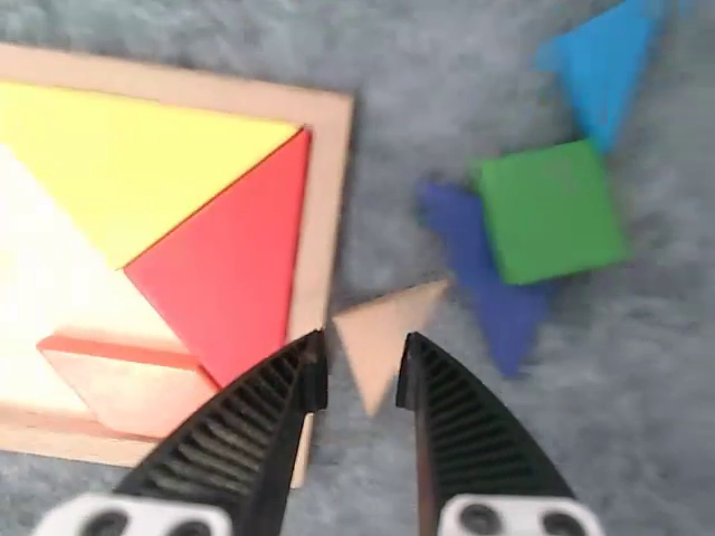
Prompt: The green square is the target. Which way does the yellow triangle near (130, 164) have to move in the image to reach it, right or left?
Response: right

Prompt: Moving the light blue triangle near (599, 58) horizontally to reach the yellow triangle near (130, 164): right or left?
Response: left

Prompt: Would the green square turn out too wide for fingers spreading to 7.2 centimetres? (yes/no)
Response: no

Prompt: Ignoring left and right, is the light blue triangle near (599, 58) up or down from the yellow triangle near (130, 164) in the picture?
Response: up

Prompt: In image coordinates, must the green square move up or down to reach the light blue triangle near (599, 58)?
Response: up

